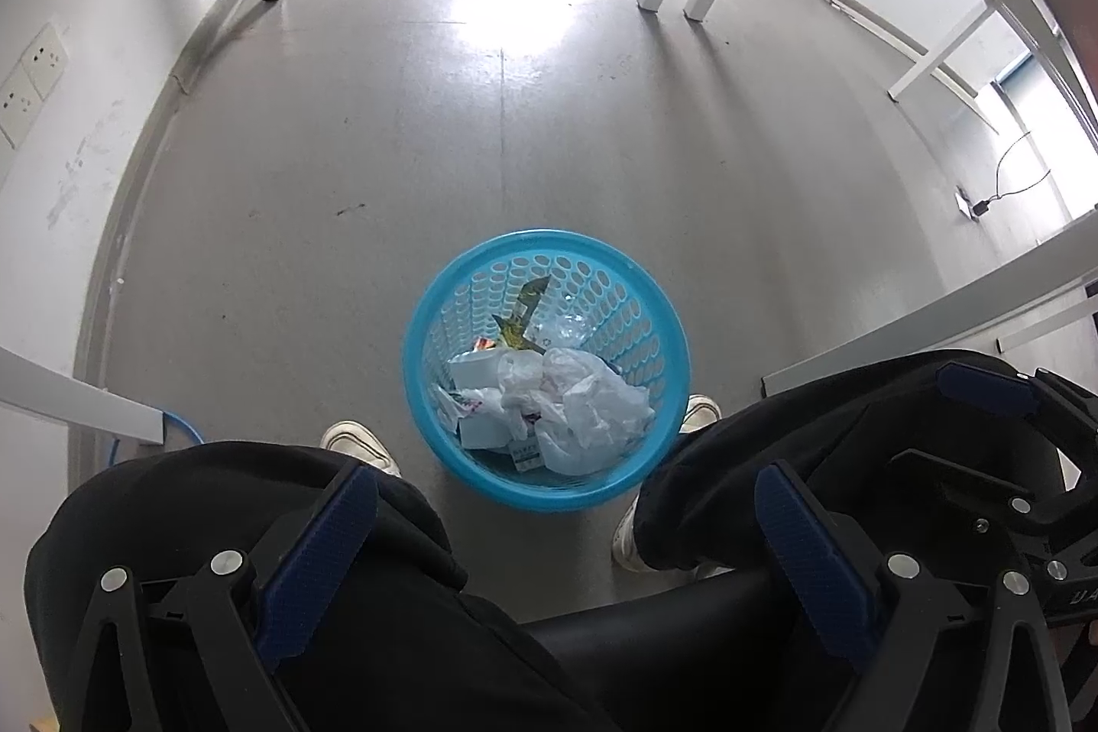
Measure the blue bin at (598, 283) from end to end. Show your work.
Actual size ≈ 25.9 cm
Endpoints: (479, 245), (615, 495)
Size in pixels = √((615 - 479)² + (495 - 245)²) = 285 px
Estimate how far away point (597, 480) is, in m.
0.411
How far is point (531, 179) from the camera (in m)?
0.765
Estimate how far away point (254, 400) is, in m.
0.543
